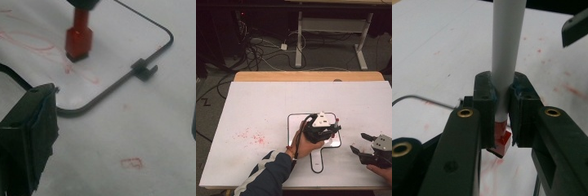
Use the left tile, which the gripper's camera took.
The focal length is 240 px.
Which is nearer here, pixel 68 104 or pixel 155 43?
pixel 68 104

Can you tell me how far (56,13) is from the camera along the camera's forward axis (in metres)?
0.25

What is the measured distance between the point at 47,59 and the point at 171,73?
11.1 centimetres

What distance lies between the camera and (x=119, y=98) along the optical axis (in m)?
0.19

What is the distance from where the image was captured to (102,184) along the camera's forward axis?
14.6 centimetres

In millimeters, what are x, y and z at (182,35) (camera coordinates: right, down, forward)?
(94, -69, 263)

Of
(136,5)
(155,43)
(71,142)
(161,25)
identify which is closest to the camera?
(71,142)

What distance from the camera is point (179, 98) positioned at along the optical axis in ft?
0.66

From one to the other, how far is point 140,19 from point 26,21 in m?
0.12

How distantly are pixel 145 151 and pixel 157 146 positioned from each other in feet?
0.04

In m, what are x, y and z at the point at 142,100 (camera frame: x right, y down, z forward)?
(0.036, 0.002, 0.194)

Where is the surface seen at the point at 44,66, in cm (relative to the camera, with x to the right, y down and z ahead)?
(-4.3, -2.5, 19.5)

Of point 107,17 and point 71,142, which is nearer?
point 71,142

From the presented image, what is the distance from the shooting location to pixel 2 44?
0.20 m

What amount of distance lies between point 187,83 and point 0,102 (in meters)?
0.15

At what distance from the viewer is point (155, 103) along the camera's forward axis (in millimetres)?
193

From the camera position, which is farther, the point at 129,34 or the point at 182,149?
the point at 129,34

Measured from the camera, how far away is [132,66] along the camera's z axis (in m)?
0.21

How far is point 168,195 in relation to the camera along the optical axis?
0.15m

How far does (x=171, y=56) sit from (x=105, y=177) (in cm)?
14.2

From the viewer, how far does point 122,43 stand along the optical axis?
0.23 meters

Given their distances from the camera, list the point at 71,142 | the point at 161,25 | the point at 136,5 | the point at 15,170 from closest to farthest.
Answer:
the point at 15,170 → the point at 71,142 → the point at 161,25 → the point at 136,5
